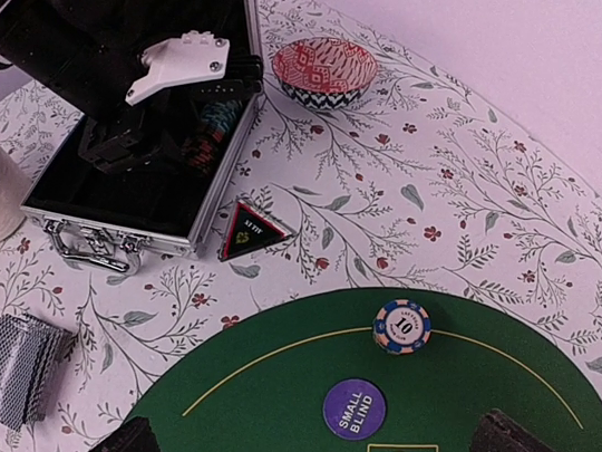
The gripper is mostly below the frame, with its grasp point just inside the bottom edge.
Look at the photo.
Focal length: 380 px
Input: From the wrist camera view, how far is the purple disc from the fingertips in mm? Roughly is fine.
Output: 187 mm
